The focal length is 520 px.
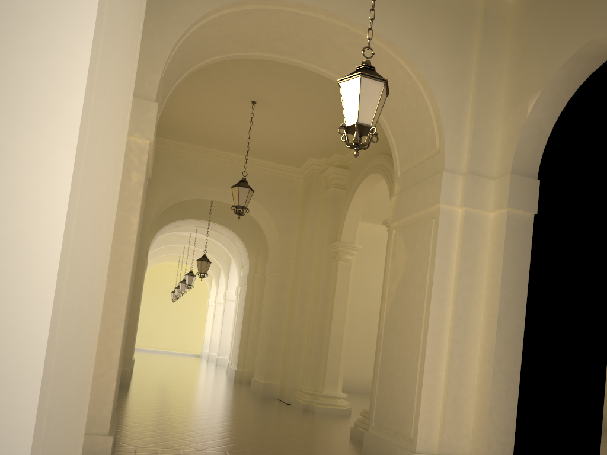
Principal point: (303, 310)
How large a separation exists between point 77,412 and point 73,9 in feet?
4.67

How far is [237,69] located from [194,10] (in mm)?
4172

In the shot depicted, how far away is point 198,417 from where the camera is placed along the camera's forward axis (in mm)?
9769

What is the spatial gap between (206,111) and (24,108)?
1146cm

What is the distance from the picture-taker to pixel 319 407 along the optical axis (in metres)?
12.5

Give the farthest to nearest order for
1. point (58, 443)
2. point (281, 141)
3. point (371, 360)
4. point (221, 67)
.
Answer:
point (371, 360)
point (281, 141)
point (221, 67)
point (58, 443)

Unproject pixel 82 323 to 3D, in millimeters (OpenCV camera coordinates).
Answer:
(-759, 44, 1784)

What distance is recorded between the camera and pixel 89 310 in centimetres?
196

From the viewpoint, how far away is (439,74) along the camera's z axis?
22.0 ft

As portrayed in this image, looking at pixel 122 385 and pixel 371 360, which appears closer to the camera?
pixel 122 385

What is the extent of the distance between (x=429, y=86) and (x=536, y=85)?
1270 mm

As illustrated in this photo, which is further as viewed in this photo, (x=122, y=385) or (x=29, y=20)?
(x=122, y=385)

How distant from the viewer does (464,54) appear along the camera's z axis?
6.81 m

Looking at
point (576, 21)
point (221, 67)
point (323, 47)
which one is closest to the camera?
point (576, 21)

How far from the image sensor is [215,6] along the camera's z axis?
5.86m

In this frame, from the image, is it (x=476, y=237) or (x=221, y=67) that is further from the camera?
(x=221, y=67)

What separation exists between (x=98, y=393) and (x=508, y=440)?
480cm

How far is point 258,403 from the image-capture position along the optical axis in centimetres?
1305

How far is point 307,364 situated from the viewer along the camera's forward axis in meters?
13.5

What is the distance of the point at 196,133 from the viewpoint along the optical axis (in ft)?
43.2

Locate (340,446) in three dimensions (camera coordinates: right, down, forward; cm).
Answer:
(61, 225, 857)

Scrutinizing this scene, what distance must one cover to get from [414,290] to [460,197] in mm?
1335

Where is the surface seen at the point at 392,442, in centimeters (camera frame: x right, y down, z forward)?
(119, 178, 698)
